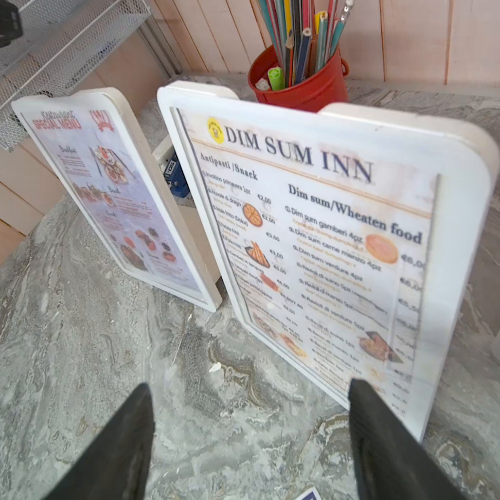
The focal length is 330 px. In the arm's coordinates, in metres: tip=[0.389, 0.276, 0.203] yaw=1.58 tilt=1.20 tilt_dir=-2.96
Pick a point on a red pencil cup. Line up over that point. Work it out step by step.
Red pencil cup: at (323, 90)
Spot straight below the gripper: (364, 467)
Gap right in the image ≈ 0.032 m, after correcting for the viewing angle (in raw pixels, the point is left of the landing spot)
Gap up in the image ≈ 0.268 m
Image right, in the arm's axes = (cos(yaw), sin(yaw)) = (cos(1.58), sin(1.58)) = (-0.009, 1.000)
Image up, in the arm's axes = (-sin(yaw), cos(yaw)) = (-1.000, -0.009)
Move = gap right × image right + gap up × image up = 0.032 × (-0.009, 1.000) + 0.268 × (-1.000, -0.009) = (-0.268, 0.030) m
New position = tip + move = (0.389, 0.276) + (-0.268, 0.030) = (0.121, 0.306) m
Length of the move = √((-0.268)² + 0.030²) = 0.270 m
Lined up before the move (within 0.02 m)? 0.270 ≥ 0.02, so no
